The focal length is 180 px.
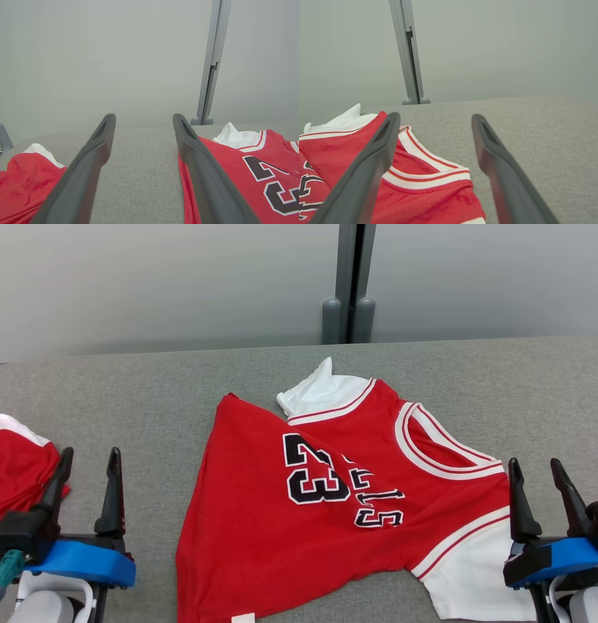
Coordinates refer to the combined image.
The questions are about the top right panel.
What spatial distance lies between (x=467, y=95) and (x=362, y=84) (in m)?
0.40

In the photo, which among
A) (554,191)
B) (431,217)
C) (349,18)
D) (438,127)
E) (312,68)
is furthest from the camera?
(312,68)

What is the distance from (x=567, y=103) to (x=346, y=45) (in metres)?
0.66

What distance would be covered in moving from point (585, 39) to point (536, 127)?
0.50 m

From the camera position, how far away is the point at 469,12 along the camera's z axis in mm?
557

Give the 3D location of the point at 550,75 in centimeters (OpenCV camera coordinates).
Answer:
(35.9, -12.9, 66.4)

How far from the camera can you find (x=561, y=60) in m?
0.64

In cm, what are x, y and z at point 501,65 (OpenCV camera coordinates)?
(18.3, -16.3, 64.4)

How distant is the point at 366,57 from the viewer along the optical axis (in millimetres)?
620

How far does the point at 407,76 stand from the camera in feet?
2.17

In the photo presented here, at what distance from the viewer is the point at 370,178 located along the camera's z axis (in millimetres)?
66

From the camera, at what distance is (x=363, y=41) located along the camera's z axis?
1.943ft

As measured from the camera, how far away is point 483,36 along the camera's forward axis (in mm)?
595

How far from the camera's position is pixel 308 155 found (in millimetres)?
250

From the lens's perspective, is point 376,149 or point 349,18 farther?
point 349,18

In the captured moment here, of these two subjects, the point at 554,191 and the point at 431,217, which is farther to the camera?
the point at 554,191

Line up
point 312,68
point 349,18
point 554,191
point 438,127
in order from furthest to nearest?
point 312,68
point 349,18
point 438,127
point 554,191

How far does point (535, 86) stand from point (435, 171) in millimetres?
599

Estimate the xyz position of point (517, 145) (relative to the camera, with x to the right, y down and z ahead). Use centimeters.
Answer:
(9.8, 4.8, 26.8)

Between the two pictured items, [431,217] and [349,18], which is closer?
[431,217]

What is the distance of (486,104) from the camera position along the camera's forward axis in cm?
39.4

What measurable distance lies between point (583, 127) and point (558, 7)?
0.43 m

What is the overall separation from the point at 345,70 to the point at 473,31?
0.47m
